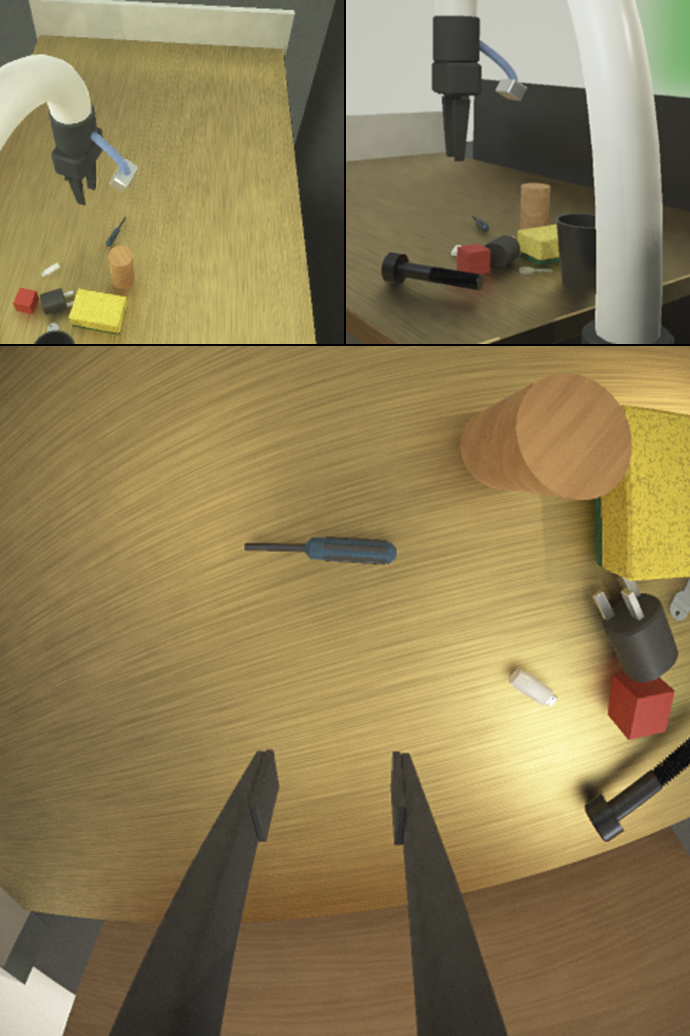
Measured from the camera, the screwdriver at (x=335, y=549) is 7.6 in away.
In the comparison between the key at (x=681, y=599) and the spot at pixel (x=190, y=360), the closer to the camera is the spot at pixel (x=190, y=360).
The sponge at (x=657, y=500) lies at roughly 5.7 in from the camera.
From where the picture was taken, the block at (x=640, y=706) is about 8.0 in away.
